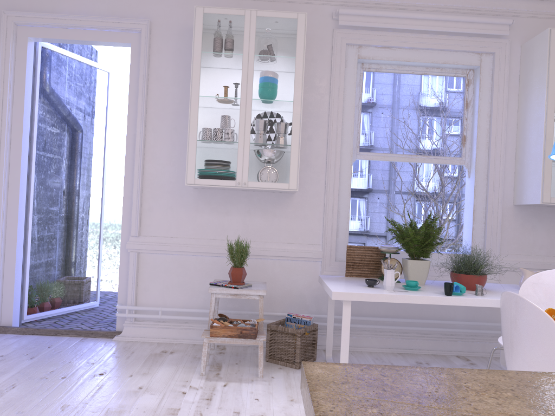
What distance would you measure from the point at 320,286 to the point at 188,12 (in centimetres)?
246

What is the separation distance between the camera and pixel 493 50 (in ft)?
12.9

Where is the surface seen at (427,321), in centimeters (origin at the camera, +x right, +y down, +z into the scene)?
(120, 91, 385)

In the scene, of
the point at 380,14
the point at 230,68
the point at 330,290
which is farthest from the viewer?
the point at 380,14

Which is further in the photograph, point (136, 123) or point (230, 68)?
point (136, 123)

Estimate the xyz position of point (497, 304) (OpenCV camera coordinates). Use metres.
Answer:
(1.33, 0.59, 2.91)

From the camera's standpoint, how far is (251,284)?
11.3ft

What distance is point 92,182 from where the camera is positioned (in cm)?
473

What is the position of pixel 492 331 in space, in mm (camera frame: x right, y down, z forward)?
(1730, 992, 3868)

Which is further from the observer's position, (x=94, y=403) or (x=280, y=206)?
(x=280, y=206)

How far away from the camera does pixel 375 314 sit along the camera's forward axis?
12.8 ft

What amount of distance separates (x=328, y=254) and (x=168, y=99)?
1.79 meters

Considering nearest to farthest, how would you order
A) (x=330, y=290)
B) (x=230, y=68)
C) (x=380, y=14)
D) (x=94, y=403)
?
(x=94, y=403), (x=330, y=290), (x=230, y=68), (x=380, y=14)

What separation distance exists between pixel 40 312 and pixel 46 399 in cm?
183

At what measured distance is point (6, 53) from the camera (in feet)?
12.5

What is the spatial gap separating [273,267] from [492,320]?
72.8 inches

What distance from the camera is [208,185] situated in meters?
3.49

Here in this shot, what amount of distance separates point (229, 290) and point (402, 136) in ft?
6.48

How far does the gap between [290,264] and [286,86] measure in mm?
1393

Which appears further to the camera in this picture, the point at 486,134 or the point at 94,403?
the point at 486,134

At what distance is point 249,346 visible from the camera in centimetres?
380

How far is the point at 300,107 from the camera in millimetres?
3500

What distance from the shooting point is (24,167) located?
155 inches
